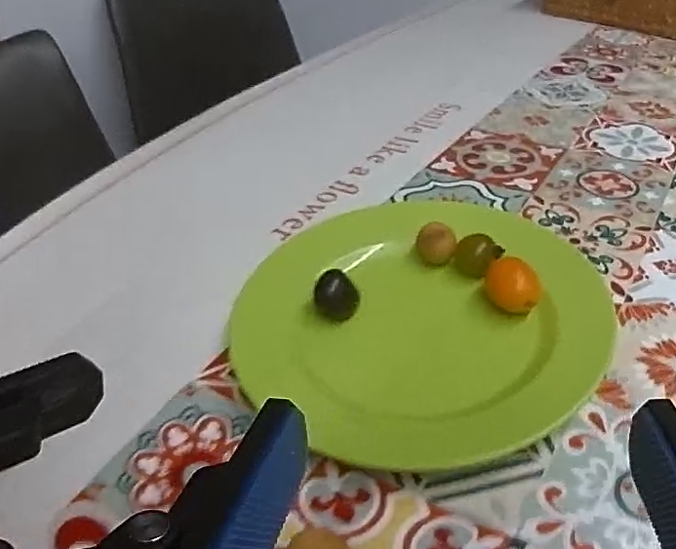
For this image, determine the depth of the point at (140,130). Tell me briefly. The point at (140,130) is at a depth of 40.4 in.
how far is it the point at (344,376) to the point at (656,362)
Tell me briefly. The Euclidean distance from the point at (344,376) to the point at (656,362) measures 6.9 in.
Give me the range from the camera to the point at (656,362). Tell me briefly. The camera sees the point at (656,362) at a depth of 11.9 in.
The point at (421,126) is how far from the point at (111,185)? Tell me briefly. The real-world distance between the point at (111,185) and the point at (421,126) is approximately 12.3 in.
